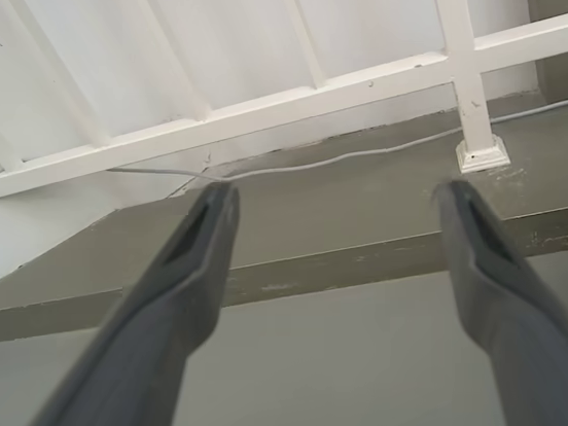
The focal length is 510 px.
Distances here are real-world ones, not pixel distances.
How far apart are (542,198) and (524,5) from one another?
1.320ft

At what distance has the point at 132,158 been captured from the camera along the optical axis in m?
0.838

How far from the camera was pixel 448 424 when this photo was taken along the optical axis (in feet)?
1.782

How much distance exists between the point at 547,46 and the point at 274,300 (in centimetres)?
52.6

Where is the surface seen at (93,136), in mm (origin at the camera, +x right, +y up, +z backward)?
(-311, 126, -839)

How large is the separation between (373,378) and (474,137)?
0.363 meters

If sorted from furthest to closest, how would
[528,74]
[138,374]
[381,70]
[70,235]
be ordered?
[70,235] > [528,74] > [381,70] > [138,374]

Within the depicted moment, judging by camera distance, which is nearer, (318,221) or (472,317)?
(472,317)

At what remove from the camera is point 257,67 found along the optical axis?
96.5 cm

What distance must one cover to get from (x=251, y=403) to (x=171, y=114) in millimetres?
633

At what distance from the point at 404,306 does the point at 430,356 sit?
0.283ft

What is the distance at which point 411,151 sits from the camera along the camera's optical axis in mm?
833

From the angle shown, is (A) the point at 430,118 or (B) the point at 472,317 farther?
(A) the point at 430,118

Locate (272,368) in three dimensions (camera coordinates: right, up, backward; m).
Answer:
(-0.013, -0.204, -0.691)

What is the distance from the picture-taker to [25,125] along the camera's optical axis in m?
0.928

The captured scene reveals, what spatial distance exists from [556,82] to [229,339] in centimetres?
66.7

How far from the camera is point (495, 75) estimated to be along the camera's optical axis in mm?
869

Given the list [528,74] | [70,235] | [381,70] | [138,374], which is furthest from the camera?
[70,235]

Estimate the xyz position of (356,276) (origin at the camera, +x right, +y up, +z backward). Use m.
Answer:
(0.106, -0.090, -0.731)

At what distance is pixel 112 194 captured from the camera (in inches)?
41.93

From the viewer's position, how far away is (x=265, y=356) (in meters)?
0.711

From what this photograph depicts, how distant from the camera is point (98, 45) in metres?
0.964

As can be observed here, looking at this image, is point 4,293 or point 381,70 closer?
point 381,70
